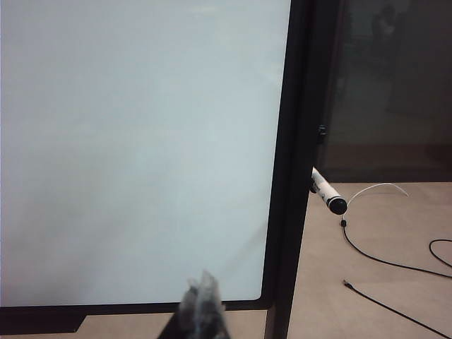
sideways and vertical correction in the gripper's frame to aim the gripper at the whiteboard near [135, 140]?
8.5 cm left; 5.5 cm down.
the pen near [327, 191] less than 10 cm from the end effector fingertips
No.
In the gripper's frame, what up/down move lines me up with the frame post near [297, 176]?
9.0 cm down.
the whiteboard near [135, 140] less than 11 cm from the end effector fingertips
No.
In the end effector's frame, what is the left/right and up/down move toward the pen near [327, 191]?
9.3 cm right; 8.9 cm down.
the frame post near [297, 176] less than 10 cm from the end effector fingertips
No.
